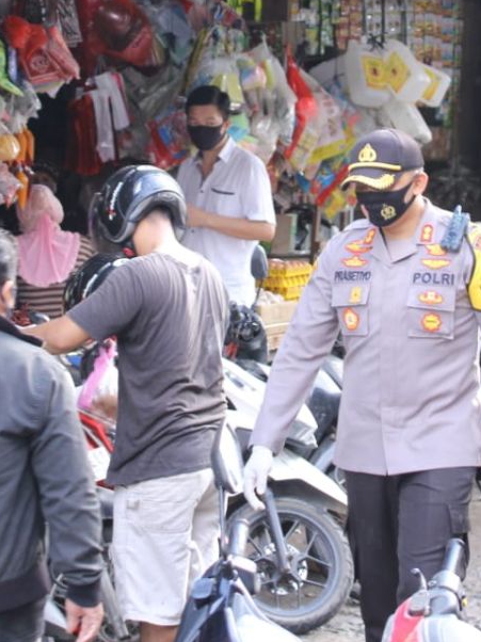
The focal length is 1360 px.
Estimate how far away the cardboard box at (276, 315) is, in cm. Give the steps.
Opposite edges: (255, 307), (296, 307)
Real size ≈ 22.2 cm
Size in pixels = 296 − 255 = 41 px
Depth = focal length × real size / size in pixels = 1360 × 22.2 / 41 = 736.4 cm
